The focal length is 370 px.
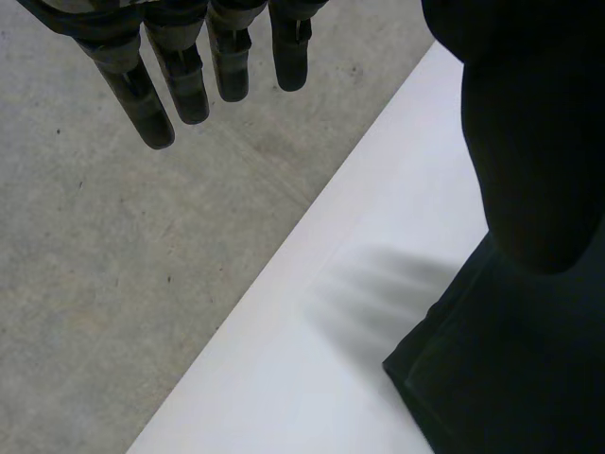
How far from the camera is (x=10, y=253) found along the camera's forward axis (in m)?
0.44

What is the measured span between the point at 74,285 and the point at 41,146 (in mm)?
176

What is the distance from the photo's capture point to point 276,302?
0.45 metres

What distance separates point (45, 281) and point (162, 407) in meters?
0.23

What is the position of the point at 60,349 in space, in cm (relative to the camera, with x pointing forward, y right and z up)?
(47.3, -31.2, -15.3)

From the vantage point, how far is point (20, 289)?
0.45 metres

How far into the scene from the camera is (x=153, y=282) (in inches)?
19.89

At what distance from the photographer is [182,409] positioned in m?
0.46

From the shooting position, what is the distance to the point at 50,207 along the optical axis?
17.90 inches

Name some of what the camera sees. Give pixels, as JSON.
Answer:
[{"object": "shorts", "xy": [492, 379]}]

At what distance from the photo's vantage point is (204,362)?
1.639 ft

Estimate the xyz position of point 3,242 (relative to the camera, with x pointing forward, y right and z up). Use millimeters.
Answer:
(441, -360, -15)

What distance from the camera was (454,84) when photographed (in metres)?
0.46

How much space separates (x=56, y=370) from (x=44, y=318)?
0.231ft

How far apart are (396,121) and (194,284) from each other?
1.203ft
